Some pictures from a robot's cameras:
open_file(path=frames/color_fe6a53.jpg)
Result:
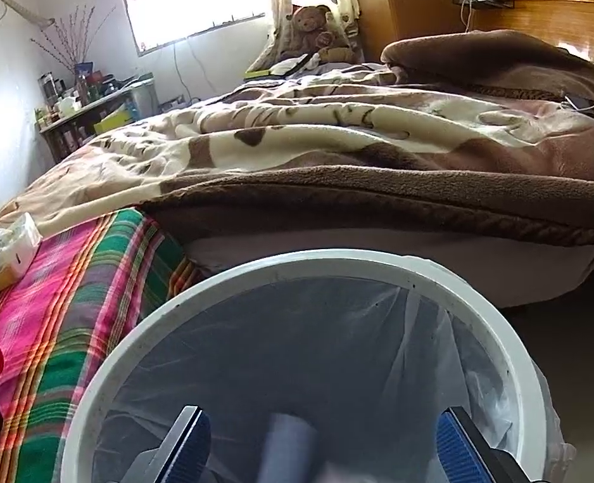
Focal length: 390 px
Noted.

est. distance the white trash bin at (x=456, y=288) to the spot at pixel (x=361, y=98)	71.7 cm.
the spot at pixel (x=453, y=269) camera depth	51.4 cm.
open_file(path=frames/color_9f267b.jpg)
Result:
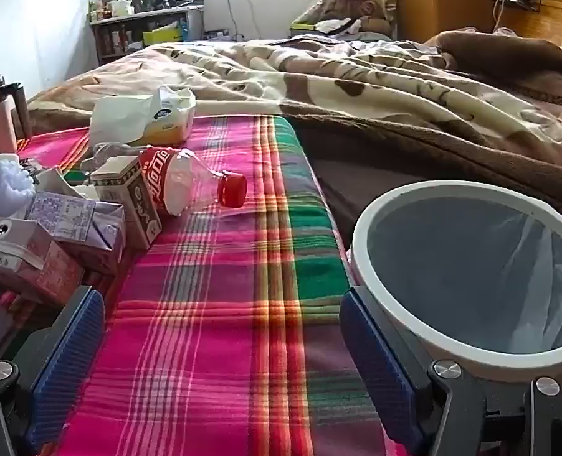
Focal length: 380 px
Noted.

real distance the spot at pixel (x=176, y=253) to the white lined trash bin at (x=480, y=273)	31.8 cm.
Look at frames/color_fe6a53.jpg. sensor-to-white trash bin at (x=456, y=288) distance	20.0 cm.
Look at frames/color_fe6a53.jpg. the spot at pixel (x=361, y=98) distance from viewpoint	82.6 cm.
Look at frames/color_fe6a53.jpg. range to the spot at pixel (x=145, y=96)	233.3 cm.
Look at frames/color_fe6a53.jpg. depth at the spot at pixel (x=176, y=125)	121.0 cm.
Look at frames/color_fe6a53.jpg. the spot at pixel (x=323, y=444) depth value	26.4 cm.
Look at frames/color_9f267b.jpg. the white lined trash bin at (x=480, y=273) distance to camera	38.4 cm.
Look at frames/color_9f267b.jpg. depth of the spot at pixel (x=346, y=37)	218.0 cm.
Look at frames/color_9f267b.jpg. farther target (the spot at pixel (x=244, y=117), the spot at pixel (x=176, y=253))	The spot at pixel (x=244, y=117).
